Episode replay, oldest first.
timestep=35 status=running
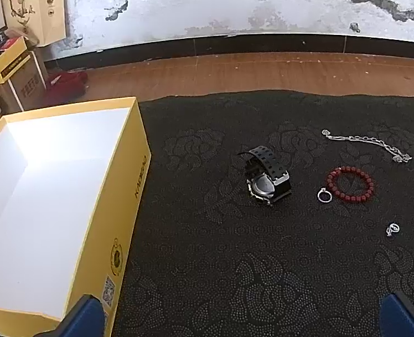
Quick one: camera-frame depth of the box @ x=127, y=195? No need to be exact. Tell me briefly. Close to 40 cm.
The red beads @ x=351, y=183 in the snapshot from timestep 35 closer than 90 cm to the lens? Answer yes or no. Yes
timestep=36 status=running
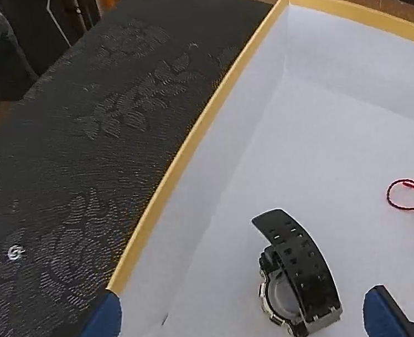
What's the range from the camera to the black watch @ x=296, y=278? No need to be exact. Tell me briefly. Around 17 cm.
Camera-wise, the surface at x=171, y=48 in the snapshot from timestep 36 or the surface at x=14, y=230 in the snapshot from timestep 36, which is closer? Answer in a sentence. The surface at x=14, y=230 in the snapshot from timestep 36 is nearer.
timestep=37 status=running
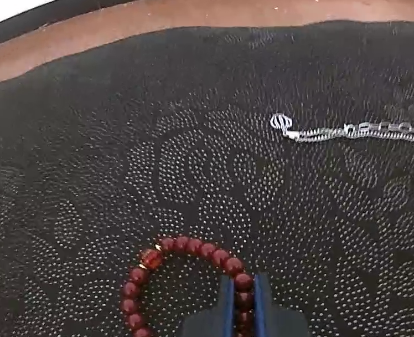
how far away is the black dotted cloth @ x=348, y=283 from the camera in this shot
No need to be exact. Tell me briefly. About 14 cm from the camera.
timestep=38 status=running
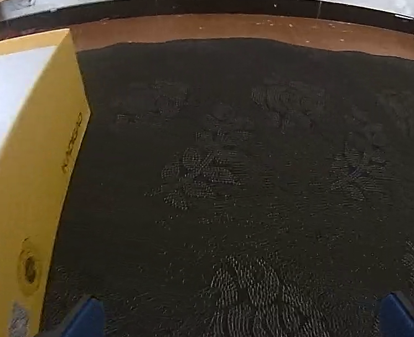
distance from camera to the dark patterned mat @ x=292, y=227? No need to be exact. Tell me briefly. Somewhere near 27 cm.
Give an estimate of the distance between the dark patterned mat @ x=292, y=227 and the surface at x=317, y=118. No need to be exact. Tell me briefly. It's about 15 cm.
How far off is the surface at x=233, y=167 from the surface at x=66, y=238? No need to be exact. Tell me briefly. Straight line: 16 cm.
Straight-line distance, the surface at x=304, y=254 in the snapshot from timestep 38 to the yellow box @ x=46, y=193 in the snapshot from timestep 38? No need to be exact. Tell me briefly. Around 21 cm, point to point.
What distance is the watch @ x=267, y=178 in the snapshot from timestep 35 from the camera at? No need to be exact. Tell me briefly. Approximately 42 cm.
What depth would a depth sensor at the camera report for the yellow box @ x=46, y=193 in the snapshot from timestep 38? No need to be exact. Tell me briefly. About 25 cm.
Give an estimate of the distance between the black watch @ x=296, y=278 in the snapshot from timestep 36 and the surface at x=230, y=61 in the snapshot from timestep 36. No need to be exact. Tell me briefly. That's roughly 27 cm.
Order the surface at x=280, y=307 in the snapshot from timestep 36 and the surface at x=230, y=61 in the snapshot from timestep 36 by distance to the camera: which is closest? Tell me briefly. It's the surface at x=280, y=307 in the snapshot from timestep 36.
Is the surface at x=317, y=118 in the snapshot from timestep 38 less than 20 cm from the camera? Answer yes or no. No
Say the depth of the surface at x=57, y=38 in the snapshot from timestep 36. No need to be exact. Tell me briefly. Depth: 91 cm.
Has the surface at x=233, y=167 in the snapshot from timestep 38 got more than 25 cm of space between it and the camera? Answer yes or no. Yes
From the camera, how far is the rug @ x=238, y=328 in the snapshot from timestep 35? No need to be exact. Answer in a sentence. The camera is 32 cm from the rug @ x=238, y=328 in the snapshot from timestep 35.
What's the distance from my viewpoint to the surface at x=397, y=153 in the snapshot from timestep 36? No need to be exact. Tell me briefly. Estimated at 28 cm.
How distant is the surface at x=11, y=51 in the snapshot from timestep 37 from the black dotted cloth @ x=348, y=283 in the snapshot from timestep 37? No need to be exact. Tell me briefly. ~149 cm
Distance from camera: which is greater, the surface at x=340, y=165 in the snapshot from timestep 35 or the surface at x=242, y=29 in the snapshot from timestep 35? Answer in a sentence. It would be the surface at x=242, y=29 in the snapshot from timestep 35.
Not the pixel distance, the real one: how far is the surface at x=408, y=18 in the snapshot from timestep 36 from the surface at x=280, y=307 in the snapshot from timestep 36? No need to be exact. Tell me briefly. About 143 cm apart.
